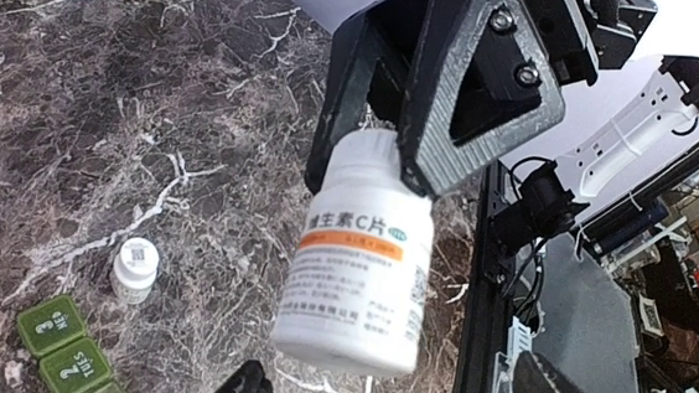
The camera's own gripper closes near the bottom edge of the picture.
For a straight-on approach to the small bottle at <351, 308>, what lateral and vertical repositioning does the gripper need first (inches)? 0.4 inches to the left, then 1.0 inches up
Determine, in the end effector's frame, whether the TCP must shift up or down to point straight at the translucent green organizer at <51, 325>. down
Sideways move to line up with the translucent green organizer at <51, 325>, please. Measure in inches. 7.8 inches to the left
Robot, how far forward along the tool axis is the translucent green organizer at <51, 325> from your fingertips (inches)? about 2.4 inches
